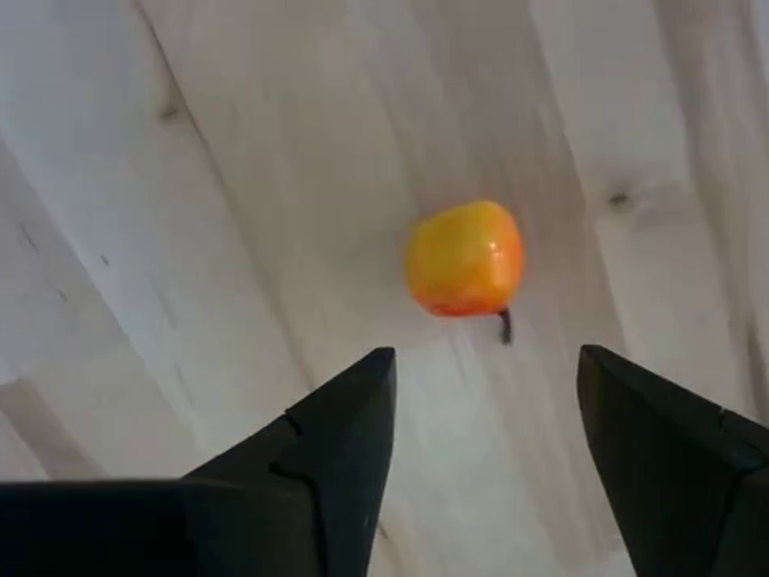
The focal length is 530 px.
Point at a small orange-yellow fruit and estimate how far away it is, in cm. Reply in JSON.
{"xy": [467, 258], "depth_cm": 12.2}
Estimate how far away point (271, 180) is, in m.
0.136
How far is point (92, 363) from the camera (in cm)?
14.6
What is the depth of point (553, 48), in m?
0.132
